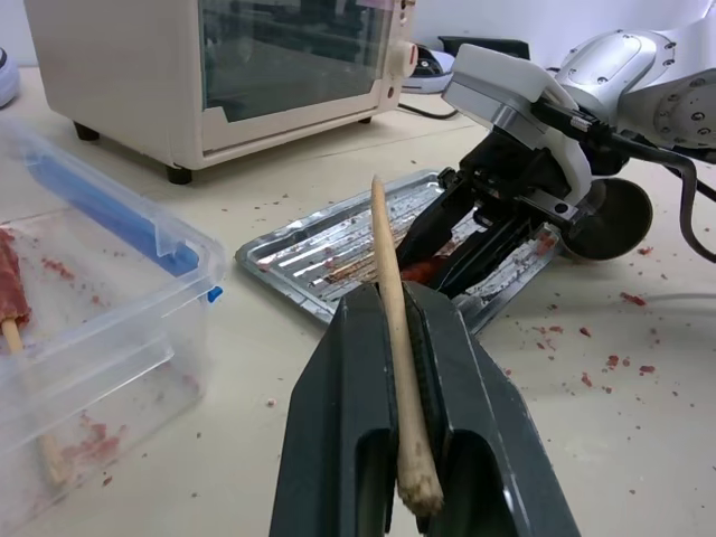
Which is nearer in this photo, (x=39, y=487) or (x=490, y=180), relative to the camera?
(x=39, y=487)

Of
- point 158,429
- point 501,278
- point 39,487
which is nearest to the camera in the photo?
point 39,487

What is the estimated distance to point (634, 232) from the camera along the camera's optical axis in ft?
1.049

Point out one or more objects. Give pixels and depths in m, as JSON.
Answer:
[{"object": "wooden skewer", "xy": [395, 324], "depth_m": 0.080}]

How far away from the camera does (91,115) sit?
14.96 inches

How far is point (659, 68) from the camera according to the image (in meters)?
0.236

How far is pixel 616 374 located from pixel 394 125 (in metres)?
0.417

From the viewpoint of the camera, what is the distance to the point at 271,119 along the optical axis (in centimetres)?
37.4

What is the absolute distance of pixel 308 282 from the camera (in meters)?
0.257

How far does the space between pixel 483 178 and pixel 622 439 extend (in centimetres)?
14.9

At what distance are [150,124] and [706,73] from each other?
357mm

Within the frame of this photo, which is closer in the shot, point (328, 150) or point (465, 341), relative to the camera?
point (465, 341)

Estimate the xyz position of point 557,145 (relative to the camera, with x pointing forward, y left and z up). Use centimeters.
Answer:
(22.1, -10.3, 6.4)

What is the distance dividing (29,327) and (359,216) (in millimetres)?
214

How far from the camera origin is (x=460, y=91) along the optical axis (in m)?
0.210

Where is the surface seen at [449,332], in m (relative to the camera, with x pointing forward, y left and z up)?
(0.073, -0.016, -0.010)

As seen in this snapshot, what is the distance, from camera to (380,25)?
0.458 metres

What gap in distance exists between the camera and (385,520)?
0.065 metres
